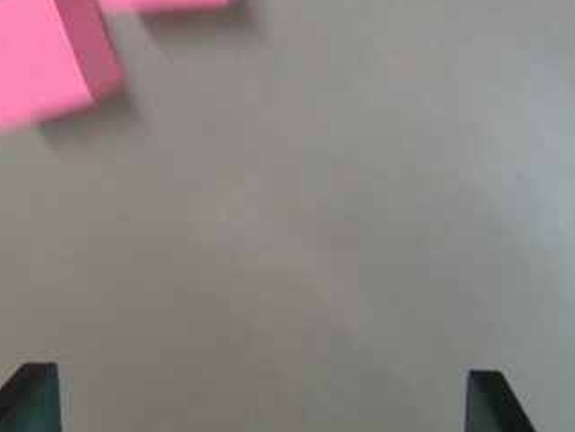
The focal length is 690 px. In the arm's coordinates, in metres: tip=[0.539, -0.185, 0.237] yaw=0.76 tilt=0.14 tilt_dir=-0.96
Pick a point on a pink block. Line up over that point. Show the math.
Pink block: at (25, 38)
Going straight down, the gripper lands at: (298, 156)
Gap right in the picture ≈ -0.126 m
Gap up in the picture ≈ 0.075 m
Picture right, in the arm's axes = (cos(yaw), sin(yaw)) = (cos(0.76), sin(0.76)) = (0.725, 0.689)
Picture up, in the arm's axes = (-sin(yaw), cos(yaw)) = (-0.689, 0.725)
Move = gap right × picture right + gap up × picture up = -0.126 × (0.725, 0.689) + 0.075 × (-0.689, 0.725) = (-0.143, -0.032) m
New position = tip + move = (0.539, -0.185) + (-0.143, -0.032) = (0.396, -0.217) m
Distance to move = √((-0.143)² + (-0.032)²) = 0.147 m
Lined up before the move (within 0.02 m)? 0.147 ≥ 0.02, so no
